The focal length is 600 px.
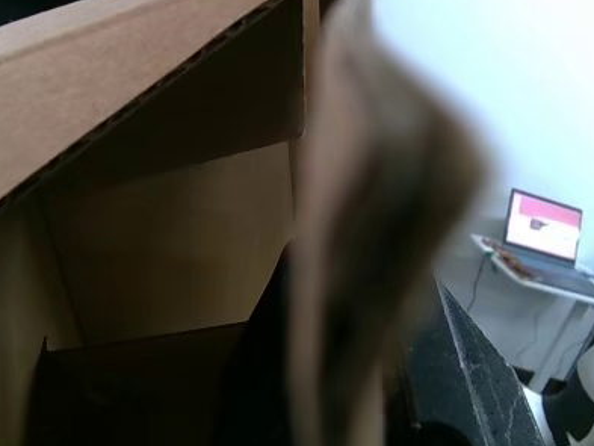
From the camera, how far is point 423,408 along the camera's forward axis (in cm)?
6.5

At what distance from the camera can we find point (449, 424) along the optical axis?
0.063m

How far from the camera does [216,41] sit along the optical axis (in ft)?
0.179

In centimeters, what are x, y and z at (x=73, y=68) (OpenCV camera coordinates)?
(-2.1, -1.4, 5.4)

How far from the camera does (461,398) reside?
66 mm

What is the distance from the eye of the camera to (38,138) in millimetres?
51

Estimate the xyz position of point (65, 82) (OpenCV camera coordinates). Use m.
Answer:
(-0.021, -0.013, 0.054)

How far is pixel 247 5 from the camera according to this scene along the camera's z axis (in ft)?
0.186

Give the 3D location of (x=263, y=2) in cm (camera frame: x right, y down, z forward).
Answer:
(-0.3, -2.1, 5.7)

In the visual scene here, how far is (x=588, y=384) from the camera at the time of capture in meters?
0.391

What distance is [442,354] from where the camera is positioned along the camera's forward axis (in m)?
0.071

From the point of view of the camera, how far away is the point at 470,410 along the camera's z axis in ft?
0.212
